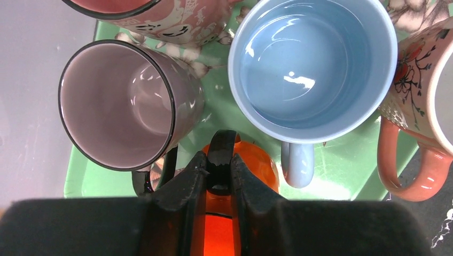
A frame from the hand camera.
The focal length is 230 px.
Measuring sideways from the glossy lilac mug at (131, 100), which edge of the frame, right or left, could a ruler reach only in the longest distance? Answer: right
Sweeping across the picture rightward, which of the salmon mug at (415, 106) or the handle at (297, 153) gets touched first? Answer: the handle
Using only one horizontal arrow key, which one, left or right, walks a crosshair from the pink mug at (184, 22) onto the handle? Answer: right
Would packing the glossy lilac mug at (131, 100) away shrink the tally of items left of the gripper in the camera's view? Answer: yes
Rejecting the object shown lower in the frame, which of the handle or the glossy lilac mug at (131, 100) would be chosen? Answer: the glossy lilac mug
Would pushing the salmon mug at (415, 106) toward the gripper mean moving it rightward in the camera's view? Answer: no
